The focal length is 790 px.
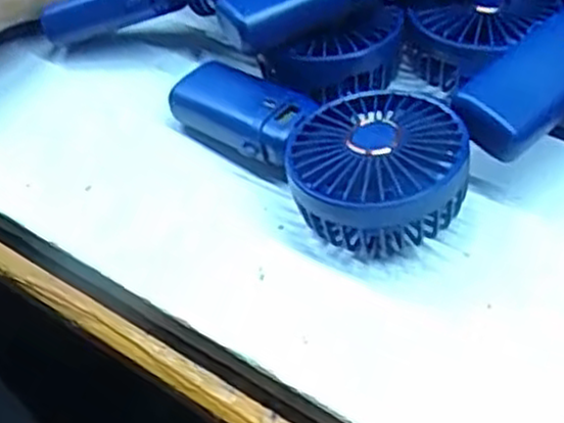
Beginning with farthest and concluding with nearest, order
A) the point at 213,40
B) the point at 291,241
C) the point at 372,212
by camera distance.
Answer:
the point at 213,40, the point at 291,241, the point at 372,212

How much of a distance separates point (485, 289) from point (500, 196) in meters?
0.063

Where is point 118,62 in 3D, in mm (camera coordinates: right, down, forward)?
(-110, -100, 529)

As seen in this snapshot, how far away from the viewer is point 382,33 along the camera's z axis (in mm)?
441

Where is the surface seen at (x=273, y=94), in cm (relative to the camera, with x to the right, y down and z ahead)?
(-0.5, -6.5, 43.7)

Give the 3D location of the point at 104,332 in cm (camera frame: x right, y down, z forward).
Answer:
(-9.2, 6.3, 41.0)

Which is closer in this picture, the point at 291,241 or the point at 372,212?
the point at 372,212

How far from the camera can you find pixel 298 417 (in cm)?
35.6

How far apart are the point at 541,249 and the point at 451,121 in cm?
7.5

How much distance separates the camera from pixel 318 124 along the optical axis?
1.310 feet

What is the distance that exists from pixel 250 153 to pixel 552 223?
0.159m

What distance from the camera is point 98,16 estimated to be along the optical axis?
0.505 m

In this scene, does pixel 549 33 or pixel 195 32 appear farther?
pixel 195 32

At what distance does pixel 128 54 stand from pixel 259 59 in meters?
0.120

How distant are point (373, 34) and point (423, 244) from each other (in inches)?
5.06

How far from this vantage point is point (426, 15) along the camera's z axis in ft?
1.482

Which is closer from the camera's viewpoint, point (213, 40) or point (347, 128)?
point (347, 128)

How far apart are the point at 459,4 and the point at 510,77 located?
0.082 metres

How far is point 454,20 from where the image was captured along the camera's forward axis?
17.90 inches

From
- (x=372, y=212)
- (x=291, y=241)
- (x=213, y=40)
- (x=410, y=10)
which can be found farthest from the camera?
(x=213, y=40)

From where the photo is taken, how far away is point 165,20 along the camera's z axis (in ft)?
1.814

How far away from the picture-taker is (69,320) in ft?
1.390

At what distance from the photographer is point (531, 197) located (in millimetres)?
402
